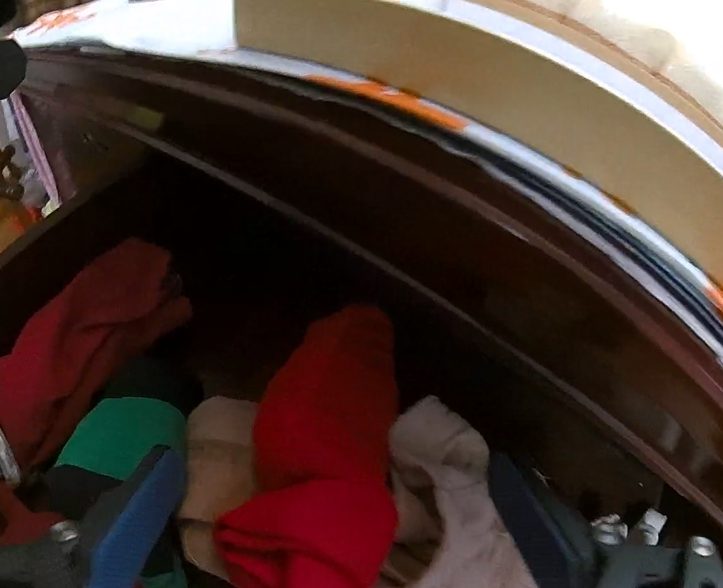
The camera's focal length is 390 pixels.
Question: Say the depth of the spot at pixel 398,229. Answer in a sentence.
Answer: Relative to the camera, the spot at pixel 398,229 sits at a depth of 10.1 centimeters.

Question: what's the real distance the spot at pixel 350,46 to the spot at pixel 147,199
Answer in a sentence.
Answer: The straight-line distance between the spot at pixel 350,46 and the spot at pixel 147,199 is 15.1 centimeters.

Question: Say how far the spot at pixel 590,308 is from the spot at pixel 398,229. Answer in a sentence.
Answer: Taking depth into account, the spot at pixel 590,308 and the spot at pixel 398,229 are 5.1 centimeters apart.

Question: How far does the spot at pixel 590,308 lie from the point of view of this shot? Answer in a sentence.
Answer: Seen from the camera, the spot at pixel 590,308 lies at a depth of 7.8 centimeters.

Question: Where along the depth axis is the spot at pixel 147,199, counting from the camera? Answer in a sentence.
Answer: The range from the camera to the spot at pixel 147,199 is 19.6 centimeters.

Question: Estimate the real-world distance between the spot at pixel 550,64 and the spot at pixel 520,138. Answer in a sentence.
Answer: A string stretched from the spot at pixel 550,64 to the spot at pixel 520,138 would measure 2.5 centimeters.

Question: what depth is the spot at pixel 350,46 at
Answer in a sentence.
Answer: In camera coordinates, the spot at pixel 350,46 has a depth of 10.4 centimeters.

